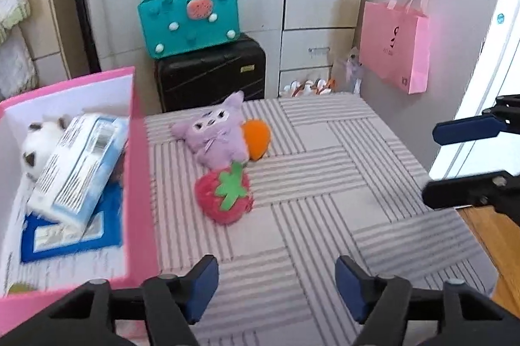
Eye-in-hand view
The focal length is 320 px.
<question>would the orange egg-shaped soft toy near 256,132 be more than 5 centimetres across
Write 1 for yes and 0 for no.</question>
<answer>0</answer>
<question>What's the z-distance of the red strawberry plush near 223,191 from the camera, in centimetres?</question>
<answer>The estimated depth of the red strawberry plush near 223,191 from the camera is 31.4 centimetres.</answer>
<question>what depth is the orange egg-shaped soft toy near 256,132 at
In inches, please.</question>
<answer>In camera coordinates, the orange egg-shaped soft toy near 256,132 has a depth of 15.3 inches.</answer>
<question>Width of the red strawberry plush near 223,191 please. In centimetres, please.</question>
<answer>To grasp the red strawberry plush near 223,191, the gripper must open about 5.6 centimetres.</answer>
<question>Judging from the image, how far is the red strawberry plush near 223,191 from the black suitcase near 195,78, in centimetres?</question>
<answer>The actual distance between the red strawberry plush near 223,191 and the black suitcase near 195,78 is close to 71.3 centimetres.</answer>
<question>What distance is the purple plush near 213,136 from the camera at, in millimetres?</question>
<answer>Measured from the camera, the purple plush near 213,136 is 374 millimetres away.</answer>
